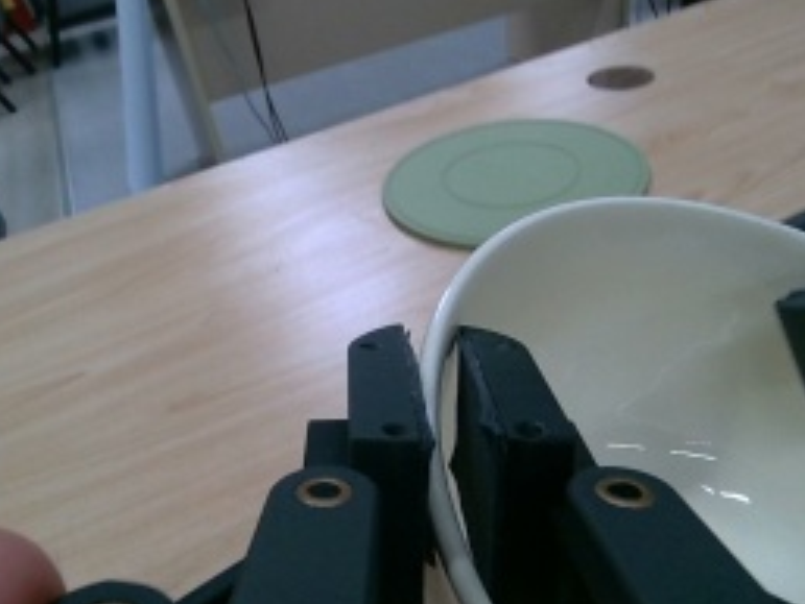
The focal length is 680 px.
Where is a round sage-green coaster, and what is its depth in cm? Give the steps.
Position in the image: (496, 170)
Opposite edges: (390, 212), (626, 138)
Size in the image = sqrt((626 - 390)^2 + (212 - 138)^2) = 247 px
Actual size: about 16.0 cm
Distance = focal length * actual size / size in the image = 680 * 16.0 / 247 = 44.0 cm
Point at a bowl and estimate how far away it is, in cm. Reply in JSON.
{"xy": [634, 286], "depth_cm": 13.2}
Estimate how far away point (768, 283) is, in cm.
13.0
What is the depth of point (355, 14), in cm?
151.5
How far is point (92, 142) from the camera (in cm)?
242.1
